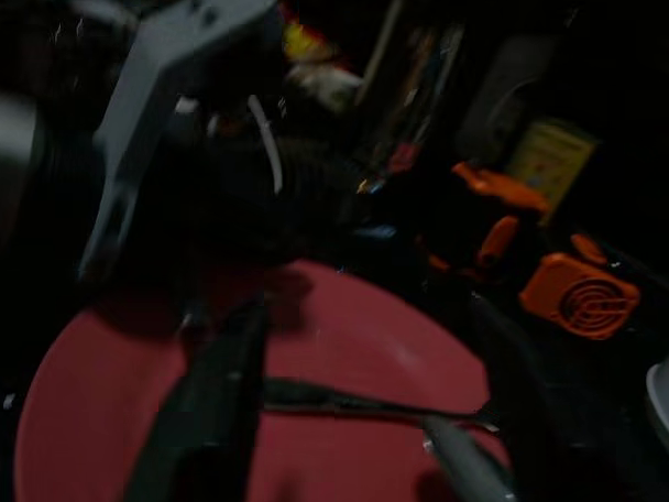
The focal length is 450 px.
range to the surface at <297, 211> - 36.9 cm.
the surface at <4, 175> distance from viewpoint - 14.4 cm.
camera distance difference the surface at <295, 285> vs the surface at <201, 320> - 9.1 cm.
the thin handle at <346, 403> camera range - 20.6 cm.
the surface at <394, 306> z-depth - 27.5 cm.
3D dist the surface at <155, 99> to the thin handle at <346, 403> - 15.0 cm.
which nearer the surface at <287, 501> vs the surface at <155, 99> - The surface at <155, 99>.
